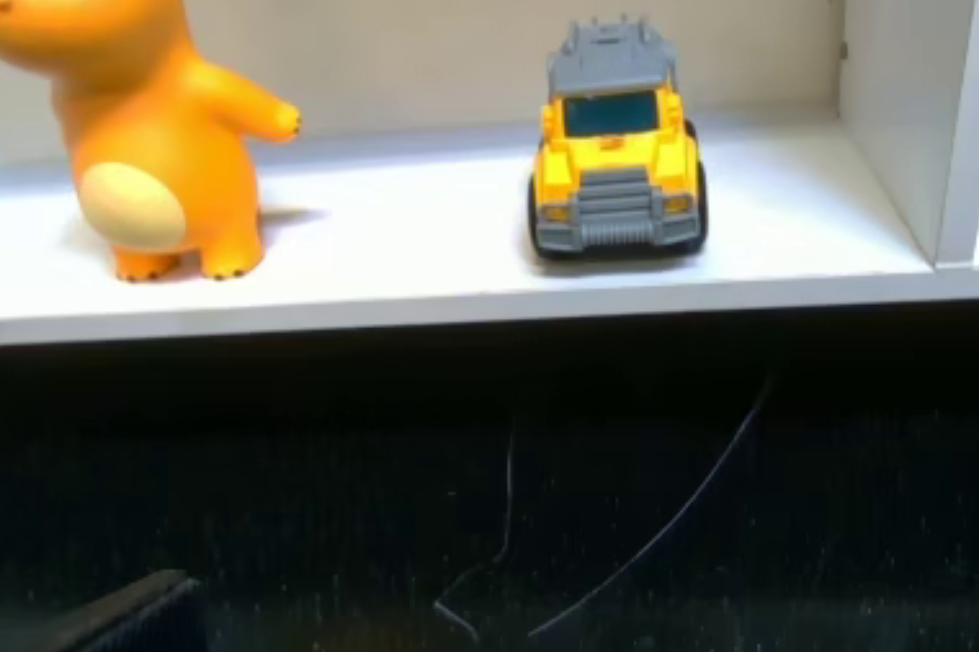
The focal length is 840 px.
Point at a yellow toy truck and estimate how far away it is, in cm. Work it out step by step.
Position in the image: (617, 186)
Edges: (542, 140), (696, 140)
Size in the image = 696 − 542 = 154 px
True size ≈ 5.3 cm
Distance from the camera = focal length × true size ÷ size in the image = 840 × 5.3 ÷ 154 = 28.9 cm
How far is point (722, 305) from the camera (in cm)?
29.8
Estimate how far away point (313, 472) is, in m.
0.371
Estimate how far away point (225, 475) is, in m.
0.375
